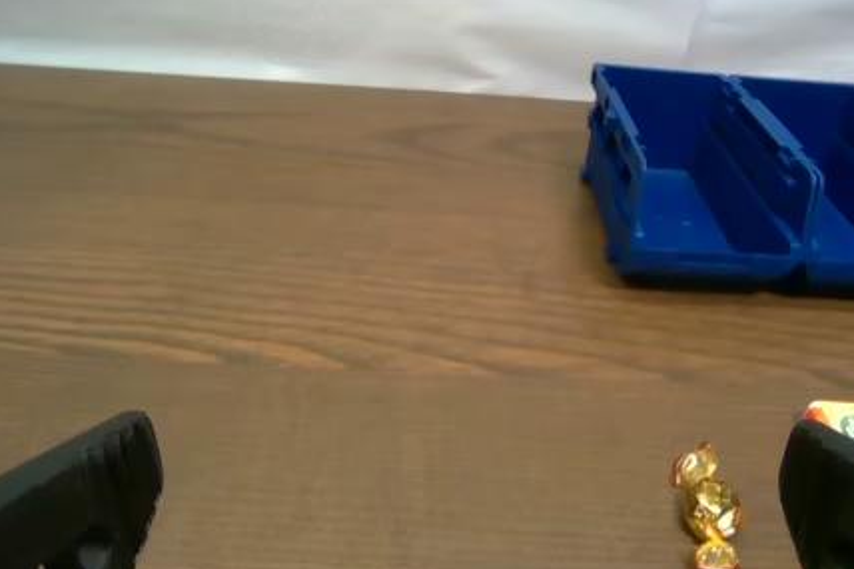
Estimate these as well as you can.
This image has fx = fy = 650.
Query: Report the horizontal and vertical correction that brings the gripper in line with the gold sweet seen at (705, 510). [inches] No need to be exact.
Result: right 4, down 6
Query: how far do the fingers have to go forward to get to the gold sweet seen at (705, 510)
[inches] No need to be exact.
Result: 4
